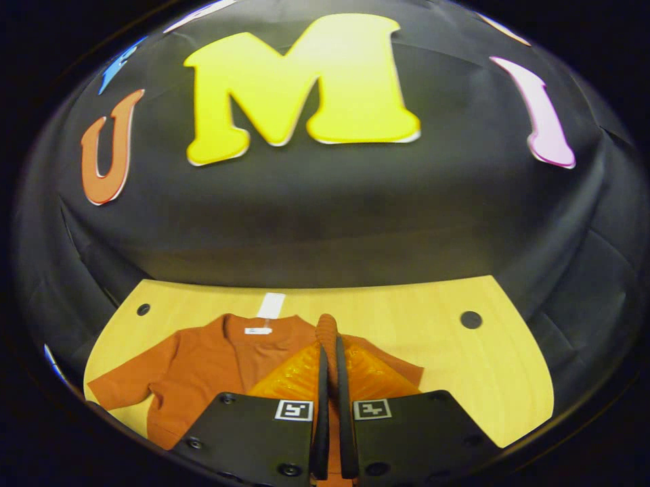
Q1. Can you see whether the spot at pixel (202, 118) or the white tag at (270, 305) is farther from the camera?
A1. The white tag at (270, 305)

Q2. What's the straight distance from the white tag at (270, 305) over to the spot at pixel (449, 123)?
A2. 54.4 centimeters

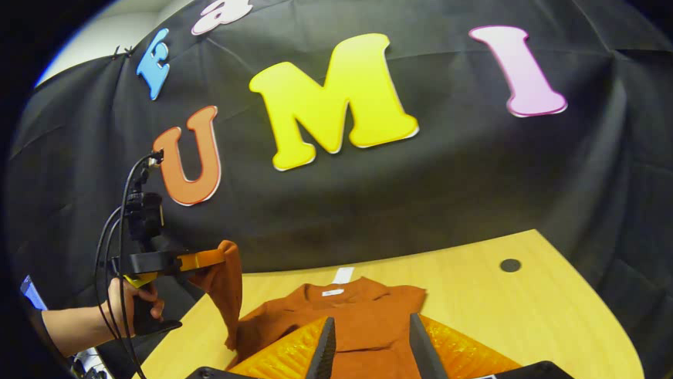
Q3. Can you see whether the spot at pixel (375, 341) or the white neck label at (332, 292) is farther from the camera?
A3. The white neck label at (332, 292)

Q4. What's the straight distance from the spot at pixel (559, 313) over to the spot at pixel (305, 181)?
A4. 66.2 centimeters

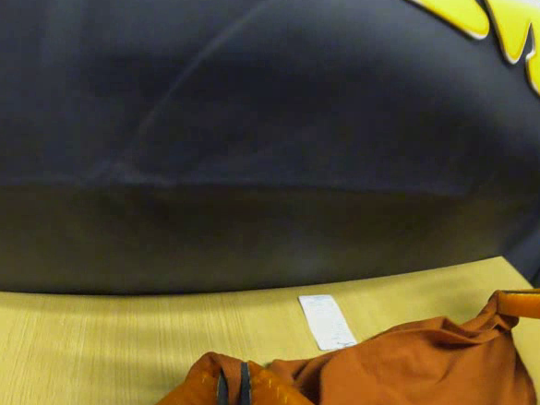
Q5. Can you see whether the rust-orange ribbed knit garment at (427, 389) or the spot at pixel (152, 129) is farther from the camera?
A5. The rust-orange ribbed knit garment at (427, 389)

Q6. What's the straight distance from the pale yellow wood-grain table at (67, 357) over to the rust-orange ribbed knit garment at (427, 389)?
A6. 35.6 centimeters

